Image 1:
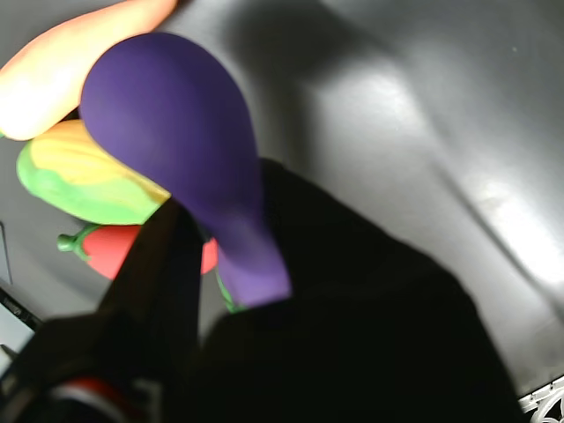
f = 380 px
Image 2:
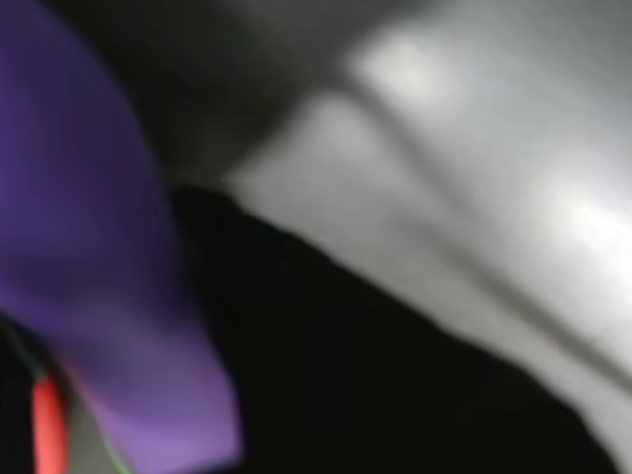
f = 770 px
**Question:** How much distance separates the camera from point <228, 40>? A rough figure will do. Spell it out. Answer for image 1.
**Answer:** six inches

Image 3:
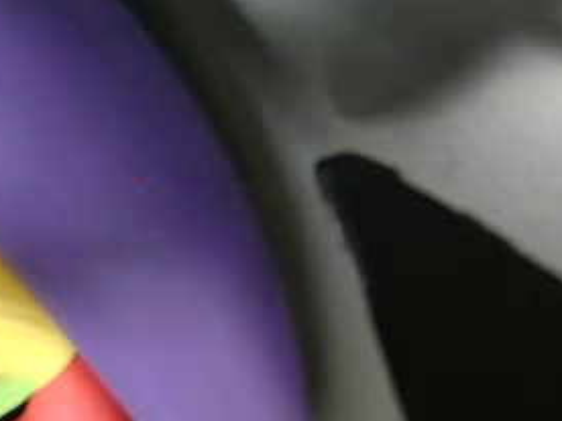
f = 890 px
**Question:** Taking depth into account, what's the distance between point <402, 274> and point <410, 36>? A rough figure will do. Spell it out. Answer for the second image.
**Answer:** two inches

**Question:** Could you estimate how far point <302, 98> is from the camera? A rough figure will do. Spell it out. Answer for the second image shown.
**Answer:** five inches

